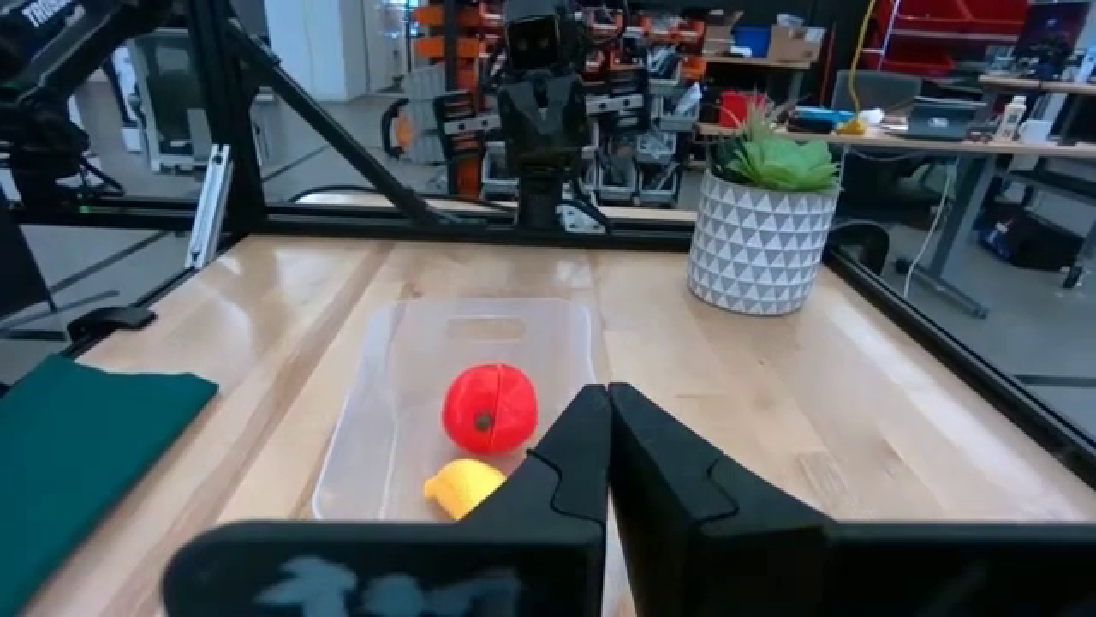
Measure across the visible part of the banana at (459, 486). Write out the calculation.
Real span ≈ 3.2 cm
Endpoints: (439, 503), (485, 465)
Span in the image = √((485 - 439)² + (503 - 465)²) = 60 px
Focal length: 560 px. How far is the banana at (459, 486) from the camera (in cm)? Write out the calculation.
Depth = focal length · real span / span in the image = 560 · 3.2 / 60 = 29.9 cm
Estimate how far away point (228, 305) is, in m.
0.52
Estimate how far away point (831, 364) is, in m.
0.49
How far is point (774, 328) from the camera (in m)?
0.55
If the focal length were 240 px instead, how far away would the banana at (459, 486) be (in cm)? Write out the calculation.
Depth = focal length · real span / span in the image = 240 · 3.2 / 60 = 12.8 cm
